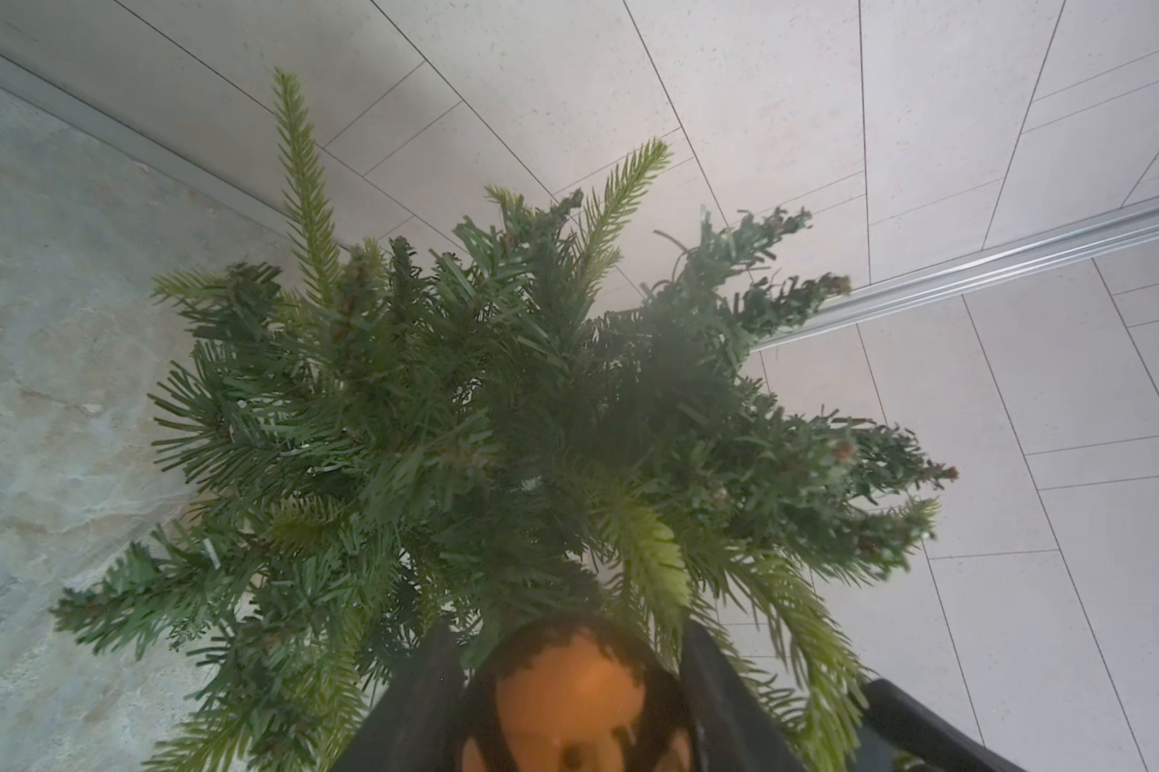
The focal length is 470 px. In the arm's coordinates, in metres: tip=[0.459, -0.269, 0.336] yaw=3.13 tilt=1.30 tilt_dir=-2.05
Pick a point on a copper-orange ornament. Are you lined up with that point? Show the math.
Copper-orange ornament: pixel (568, 703)
Going straight down, the gripper lands at: (269, 654)
Error right in the picture ≈ -0.027 m (measured in the arm's xy plane; from this camera angle, the point appears right of the landing spot)
Error up in the picture ≈ -0.010 m
Picture right, in the arm's axes = (cos(yaw), sin(yaw)) = (cos(3.13), sin(3.13)) = (-1.000, 0.012)
Picture up, in the arm's axes = (-sin(yaw), cos(yaw)) = (-0.012, -1.000)
Move = error right * picture right + error up * picture up = -0.027 * (-1.000, 0.012) + (-0.010) * (-0.012, -1.000) = (0.027, 0.010) m
Target = tip + move = (0.459, -0.269) + (0.027, 0.010) = (0.486, -0.259) m
Distance to move = sqrt(0.027^2 + 0.010^2) = 0.029 m
Lined up (within 0.02 m)? 0.029 >= 0.02, so no
